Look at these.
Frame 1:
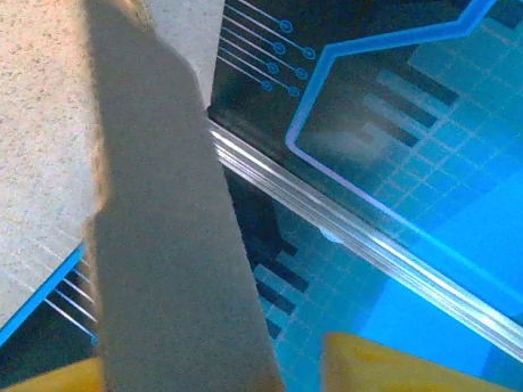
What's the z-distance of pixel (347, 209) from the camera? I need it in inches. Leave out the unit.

29.5

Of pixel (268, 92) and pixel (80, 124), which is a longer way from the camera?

pixel (268, 92)

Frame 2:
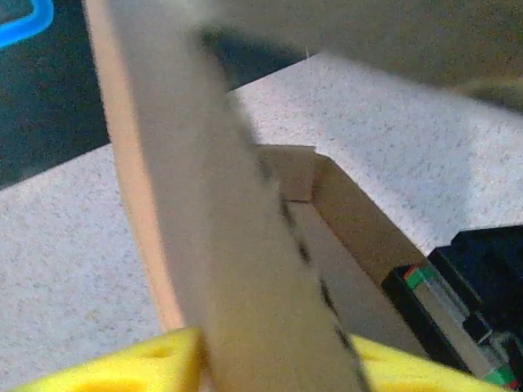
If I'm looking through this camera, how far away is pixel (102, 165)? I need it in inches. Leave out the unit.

19.2

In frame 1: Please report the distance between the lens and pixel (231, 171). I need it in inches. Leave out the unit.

30.1

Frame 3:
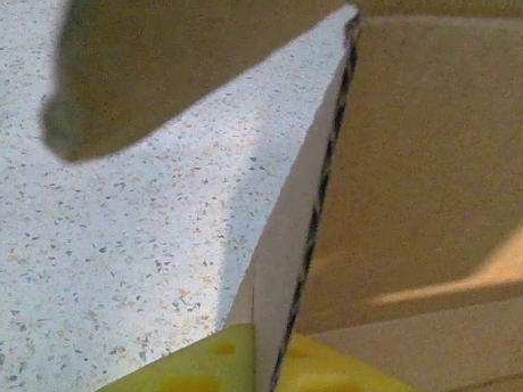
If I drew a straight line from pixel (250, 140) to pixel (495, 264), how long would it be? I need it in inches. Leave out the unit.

7.3

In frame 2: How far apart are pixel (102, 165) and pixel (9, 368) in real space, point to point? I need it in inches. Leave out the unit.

9.0

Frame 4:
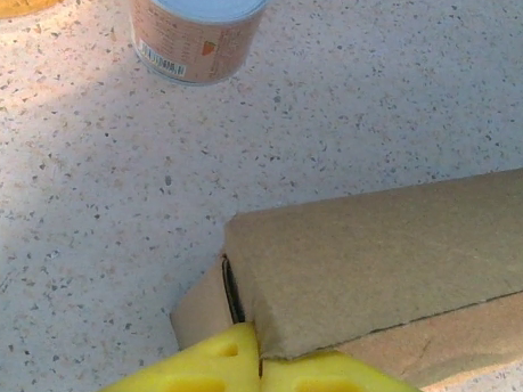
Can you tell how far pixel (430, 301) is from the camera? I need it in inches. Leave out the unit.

3.7

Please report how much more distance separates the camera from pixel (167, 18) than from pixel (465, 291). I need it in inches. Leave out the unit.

4.3

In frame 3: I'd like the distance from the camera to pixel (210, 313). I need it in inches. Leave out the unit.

8.0

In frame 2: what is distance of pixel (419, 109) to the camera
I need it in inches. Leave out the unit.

18.0

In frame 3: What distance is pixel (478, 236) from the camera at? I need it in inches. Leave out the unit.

4.5

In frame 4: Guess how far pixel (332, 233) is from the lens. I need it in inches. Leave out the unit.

4.3

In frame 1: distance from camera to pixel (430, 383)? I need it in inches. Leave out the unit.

2.8

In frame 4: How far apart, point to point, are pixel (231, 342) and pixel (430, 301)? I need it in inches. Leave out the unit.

1.7

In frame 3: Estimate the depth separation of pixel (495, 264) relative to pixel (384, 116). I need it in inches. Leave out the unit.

2.8

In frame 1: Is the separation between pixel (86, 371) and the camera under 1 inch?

no

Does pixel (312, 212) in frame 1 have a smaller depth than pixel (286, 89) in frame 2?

no

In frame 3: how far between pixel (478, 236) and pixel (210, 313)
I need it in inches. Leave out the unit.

4.9

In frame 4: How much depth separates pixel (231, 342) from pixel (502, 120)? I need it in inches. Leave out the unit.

9.2

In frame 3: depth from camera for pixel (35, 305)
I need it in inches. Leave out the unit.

7.4

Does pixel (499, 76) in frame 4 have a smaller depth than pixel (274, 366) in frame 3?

no

